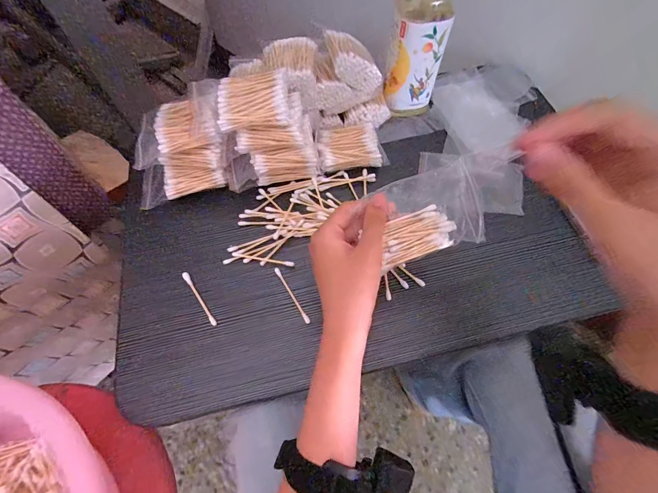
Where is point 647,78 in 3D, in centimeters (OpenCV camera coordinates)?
(28.8, -15.1, 28.8)

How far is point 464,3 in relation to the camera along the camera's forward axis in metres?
0.478

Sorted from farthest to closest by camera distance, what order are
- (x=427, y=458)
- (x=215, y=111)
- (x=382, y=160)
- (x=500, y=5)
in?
(x=427, y=458) → (x=500, y=5) → (x=382, y=160) → (x=215, y=111)

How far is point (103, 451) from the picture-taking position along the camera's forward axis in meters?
0.315

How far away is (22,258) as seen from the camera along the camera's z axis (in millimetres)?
395

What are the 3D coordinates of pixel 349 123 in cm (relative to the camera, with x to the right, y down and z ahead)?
(2.7, -16.2, 41.9)

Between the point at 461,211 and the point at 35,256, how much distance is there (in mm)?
511

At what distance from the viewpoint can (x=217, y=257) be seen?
0.399m

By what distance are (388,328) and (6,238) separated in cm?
45.0

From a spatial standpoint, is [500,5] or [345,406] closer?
[345,406]

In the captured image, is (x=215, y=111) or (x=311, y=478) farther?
(x=215, y=111)

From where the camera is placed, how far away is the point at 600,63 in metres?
0.334

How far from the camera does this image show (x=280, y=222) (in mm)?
361

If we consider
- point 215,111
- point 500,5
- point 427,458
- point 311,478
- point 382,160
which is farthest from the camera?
point 427,458

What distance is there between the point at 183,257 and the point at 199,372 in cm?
13.4

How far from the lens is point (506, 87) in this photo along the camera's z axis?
0.443m

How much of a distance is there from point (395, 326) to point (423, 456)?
0.511m

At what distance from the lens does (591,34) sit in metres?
0.336

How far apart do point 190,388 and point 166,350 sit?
0.048 m

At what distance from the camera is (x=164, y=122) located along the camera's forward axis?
1.112 ft

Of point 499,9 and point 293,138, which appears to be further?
point 499,9

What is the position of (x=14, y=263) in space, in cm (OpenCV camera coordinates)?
(-38.9, 2.1, 39.4)

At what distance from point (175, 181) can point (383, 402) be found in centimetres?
63.3
